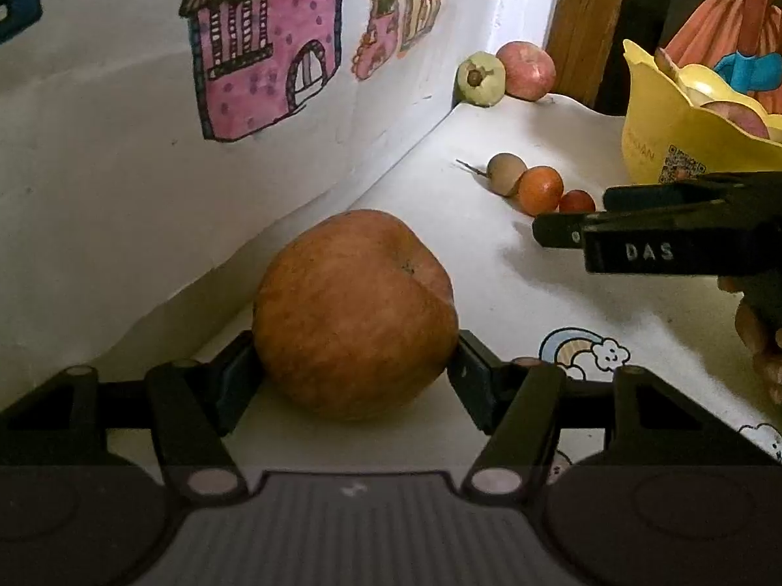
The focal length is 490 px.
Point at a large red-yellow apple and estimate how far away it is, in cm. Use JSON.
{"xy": [356, 323], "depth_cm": 11.7}
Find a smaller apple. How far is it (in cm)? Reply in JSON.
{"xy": [482, 73], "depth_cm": 41.6}
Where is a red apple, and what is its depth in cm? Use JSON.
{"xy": [530, 68], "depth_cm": 45.9}
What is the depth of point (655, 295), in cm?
23.7
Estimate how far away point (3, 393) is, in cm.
8.3
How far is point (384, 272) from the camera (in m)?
0.12
